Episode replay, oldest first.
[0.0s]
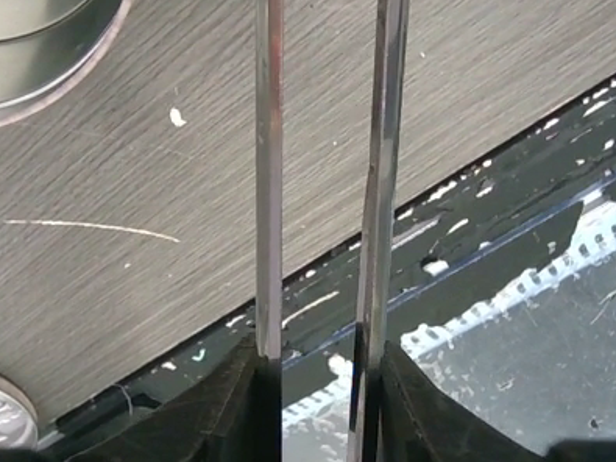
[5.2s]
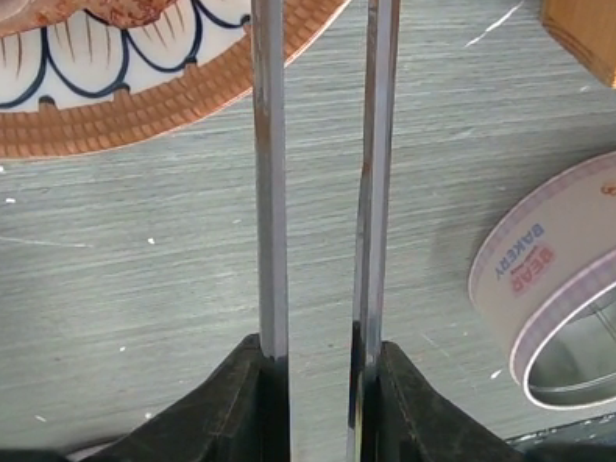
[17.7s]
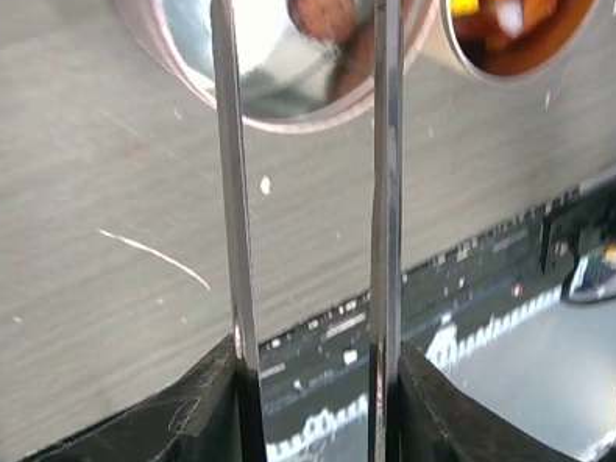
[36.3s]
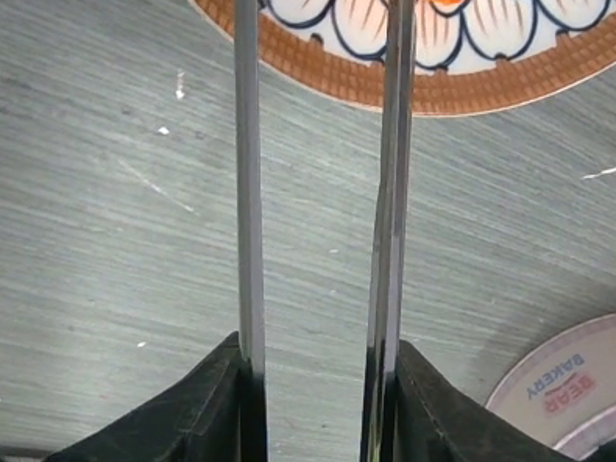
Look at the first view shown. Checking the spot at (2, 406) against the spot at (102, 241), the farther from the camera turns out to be the spot at (2, 406).
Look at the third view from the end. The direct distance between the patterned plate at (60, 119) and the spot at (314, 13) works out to 0.078 m.
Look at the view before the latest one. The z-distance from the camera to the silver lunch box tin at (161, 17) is 0.234 m.
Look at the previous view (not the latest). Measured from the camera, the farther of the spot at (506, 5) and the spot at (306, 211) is the spot at (306, 211).
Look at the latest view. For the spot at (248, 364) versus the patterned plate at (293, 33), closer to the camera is the spot at (248, 364).
